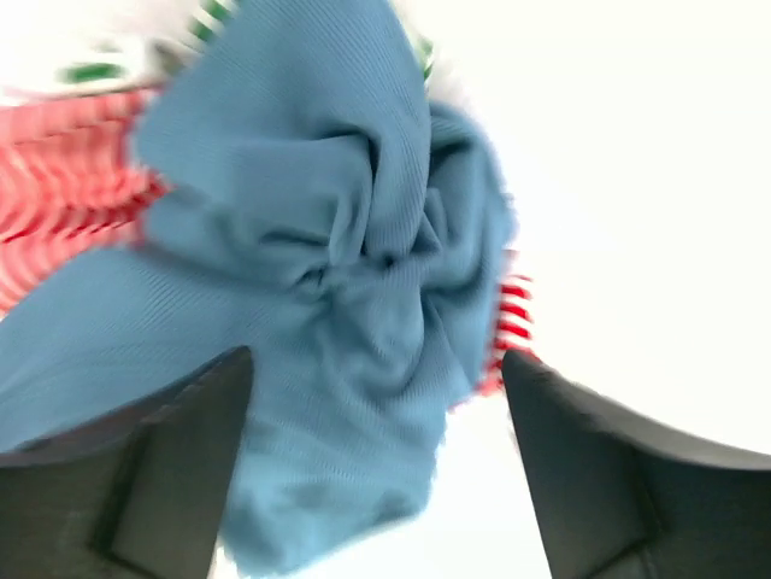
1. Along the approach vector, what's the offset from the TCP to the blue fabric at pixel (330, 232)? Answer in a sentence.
The blue fabric at pixel (330, 232) lies ahead of the gripper tips, along the gripper axis, by 0.044 meters.
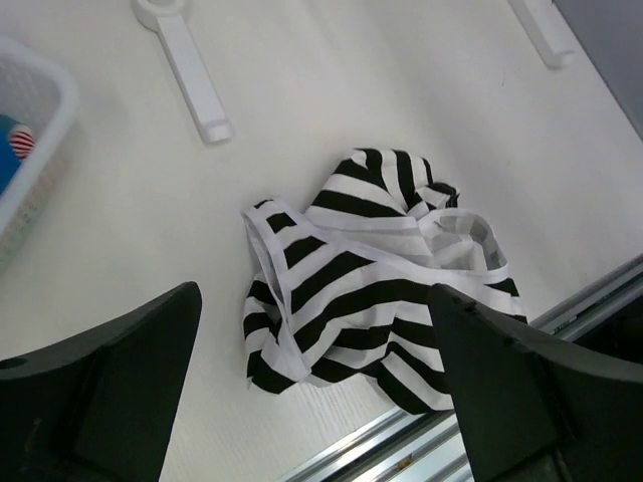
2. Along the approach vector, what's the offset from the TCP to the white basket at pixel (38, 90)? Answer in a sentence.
The white basket at pixel (38, 90) lies ahead of the gripper tips, along the gripper axis, by 0.227 meters.
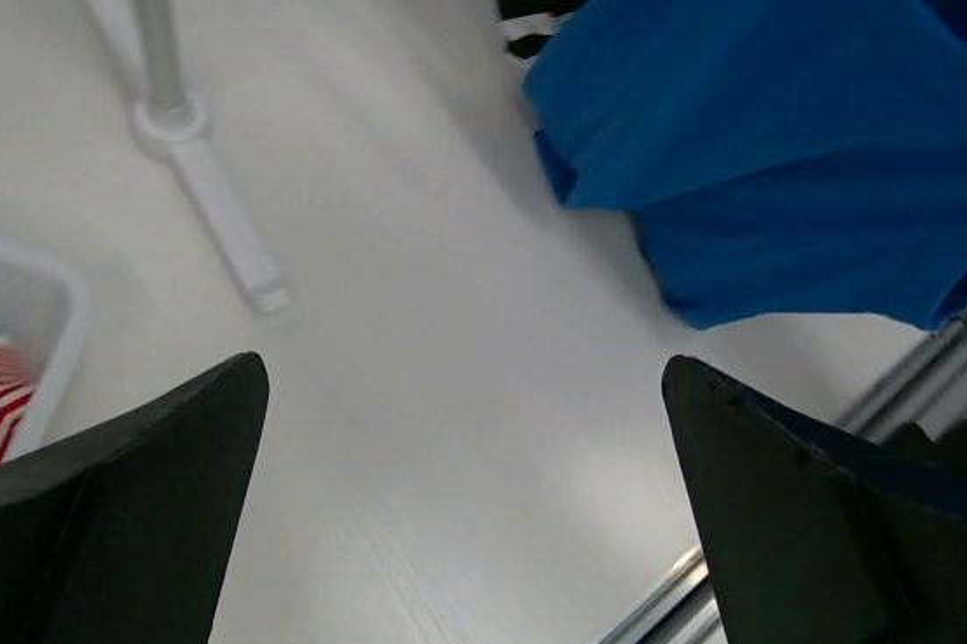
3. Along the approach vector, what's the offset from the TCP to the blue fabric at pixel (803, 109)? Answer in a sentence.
The blue fabric at pixel (803, 109) lies ahead of the gripper tips, along the gripper axis, by 0.258 meters.
